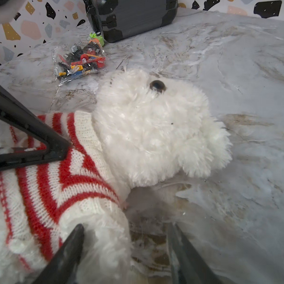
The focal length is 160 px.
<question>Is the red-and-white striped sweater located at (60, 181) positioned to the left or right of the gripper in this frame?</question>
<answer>left</answer>
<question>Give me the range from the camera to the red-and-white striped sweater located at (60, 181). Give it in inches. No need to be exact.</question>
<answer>5 in</answer>
